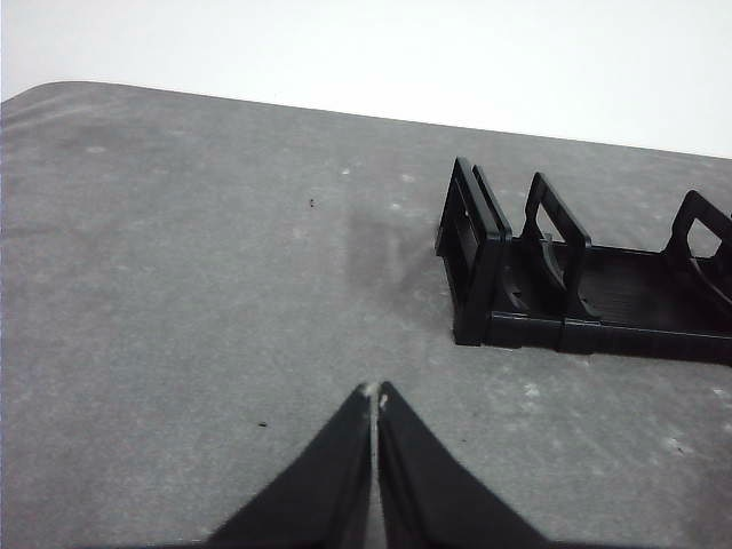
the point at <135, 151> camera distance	19.9 in
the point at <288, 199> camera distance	18.1 in
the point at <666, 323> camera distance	14.4 in
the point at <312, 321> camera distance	12.7 in
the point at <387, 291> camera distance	14.2 in
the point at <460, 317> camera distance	12.6 in
